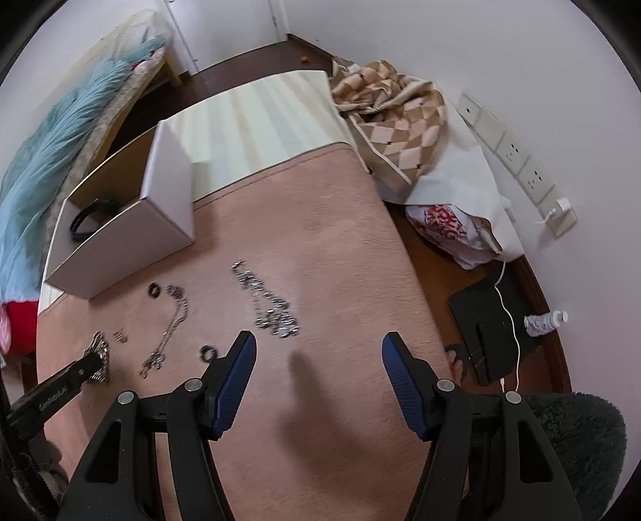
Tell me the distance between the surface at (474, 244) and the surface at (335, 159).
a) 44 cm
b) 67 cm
a
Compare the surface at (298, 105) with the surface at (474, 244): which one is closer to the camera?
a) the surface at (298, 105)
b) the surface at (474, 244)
a
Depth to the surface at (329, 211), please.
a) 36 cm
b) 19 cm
b
